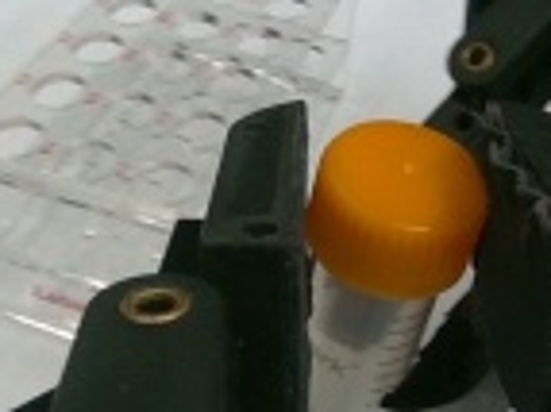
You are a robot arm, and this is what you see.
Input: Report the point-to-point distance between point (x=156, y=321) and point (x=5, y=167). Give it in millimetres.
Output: 183 millimeters.
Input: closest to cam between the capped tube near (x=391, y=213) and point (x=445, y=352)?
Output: The capped tube near (x=391, y=213).
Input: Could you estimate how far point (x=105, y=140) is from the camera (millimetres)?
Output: 247 millimeters.
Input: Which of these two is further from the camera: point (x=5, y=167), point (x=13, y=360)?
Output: Point (x=13, y=360).
